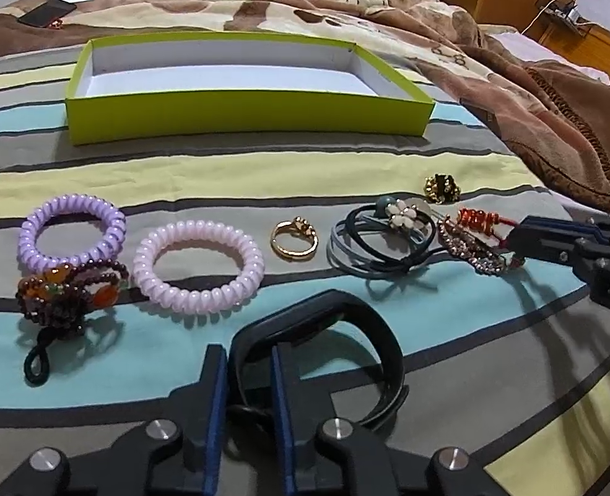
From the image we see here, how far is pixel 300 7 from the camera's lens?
927 millimetres

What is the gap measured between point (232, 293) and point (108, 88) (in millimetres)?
237

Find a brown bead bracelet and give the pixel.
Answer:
(66, 293)

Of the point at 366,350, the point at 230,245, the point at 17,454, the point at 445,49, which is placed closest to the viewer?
the point at 17,454

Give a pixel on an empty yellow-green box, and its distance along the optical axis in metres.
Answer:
(245, 120), 0.241 metres

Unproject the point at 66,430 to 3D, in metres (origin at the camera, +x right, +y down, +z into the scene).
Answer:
(-0.076, 0.061, 0.097)

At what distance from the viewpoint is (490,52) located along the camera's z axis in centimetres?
95.9

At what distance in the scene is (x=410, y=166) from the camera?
261 mm

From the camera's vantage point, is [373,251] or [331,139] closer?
[373,251]

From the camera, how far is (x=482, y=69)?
863 millimetres

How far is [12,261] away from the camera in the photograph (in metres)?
0.136

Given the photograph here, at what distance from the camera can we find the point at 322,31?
755 mm

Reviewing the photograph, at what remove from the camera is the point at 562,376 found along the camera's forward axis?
158 millimetres

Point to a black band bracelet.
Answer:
[332, 326]

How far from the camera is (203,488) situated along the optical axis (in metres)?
0.058

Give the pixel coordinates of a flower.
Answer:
(383, 235)

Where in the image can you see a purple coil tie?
[72, 231]

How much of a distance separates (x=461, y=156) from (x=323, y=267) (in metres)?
0.190

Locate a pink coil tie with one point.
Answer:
[198,274]

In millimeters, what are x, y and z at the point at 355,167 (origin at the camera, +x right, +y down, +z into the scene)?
(33, -52, 242)

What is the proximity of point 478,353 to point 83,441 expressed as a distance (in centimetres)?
16.5

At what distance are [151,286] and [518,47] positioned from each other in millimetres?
1712

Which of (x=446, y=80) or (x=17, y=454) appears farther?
(x=446, y=80)
